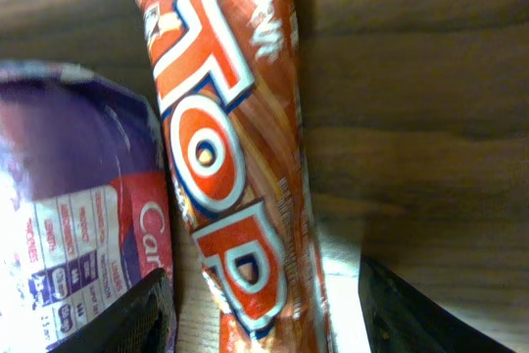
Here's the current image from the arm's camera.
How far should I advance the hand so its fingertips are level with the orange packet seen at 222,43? 1.1 cm.
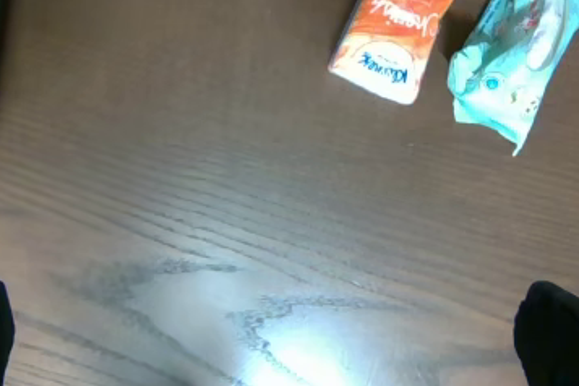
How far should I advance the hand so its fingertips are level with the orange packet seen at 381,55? 20.4 cm.
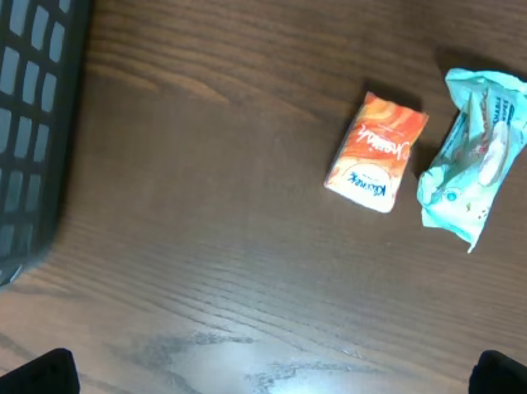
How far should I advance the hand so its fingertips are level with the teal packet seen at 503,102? 20.8 cm.
